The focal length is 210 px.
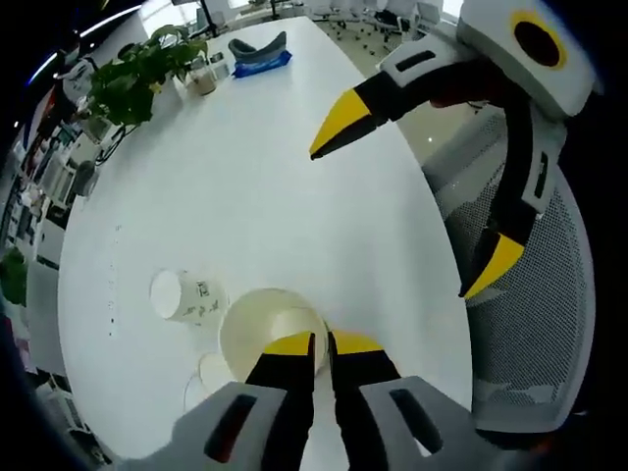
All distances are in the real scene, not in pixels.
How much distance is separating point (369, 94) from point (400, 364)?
26.5 cm

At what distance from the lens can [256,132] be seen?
1.115 ft

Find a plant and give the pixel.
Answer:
(137,74)

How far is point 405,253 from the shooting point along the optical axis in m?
0.244

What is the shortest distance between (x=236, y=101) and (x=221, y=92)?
109 mm

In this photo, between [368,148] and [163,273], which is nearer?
[163,273]

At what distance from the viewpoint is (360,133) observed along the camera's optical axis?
0.396 feet

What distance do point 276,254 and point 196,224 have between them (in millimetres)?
143

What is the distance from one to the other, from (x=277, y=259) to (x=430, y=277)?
0.195m

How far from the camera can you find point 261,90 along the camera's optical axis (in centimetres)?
40.2

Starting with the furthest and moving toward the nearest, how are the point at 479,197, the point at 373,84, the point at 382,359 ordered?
the point at 479,197 → the point at 373,84 → the point at 382,359

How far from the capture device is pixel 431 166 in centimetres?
28.1

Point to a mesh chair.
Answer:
[535, 324]

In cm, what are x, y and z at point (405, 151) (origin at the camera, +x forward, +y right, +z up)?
(30.2, 14.5, 13.8)

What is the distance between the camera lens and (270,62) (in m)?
0.427

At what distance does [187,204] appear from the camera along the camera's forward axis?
29.5 cm

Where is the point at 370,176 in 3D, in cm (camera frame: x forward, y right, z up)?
(28.8, 7.6, 8.6)

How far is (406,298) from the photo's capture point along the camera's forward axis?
0.739ft

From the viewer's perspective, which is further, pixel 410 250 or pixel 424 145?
pixel 424 145

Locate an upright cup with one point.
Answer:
(268, 329)

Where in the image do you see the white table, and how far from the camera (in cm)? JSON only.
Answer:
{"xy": [255, 196], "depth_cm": 28.8}
